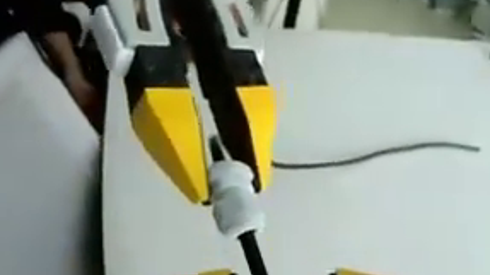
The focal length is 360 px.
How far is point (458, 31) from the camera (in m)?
3.115
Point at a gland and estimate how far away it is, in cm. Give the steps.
Location: (233, 198)
Edge pixels: (210, 203), (254, 191)
Span in the image = √((254 - 210)² + (203 - 191)²) = 46 px
Physical span ≈ 1.6 cm
Distance = focal length × physical span / span in the image = 360 × 1.6 / 46 = 12.5 cm
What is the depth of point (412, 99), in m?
0.609
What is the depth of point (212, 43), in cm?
16.1
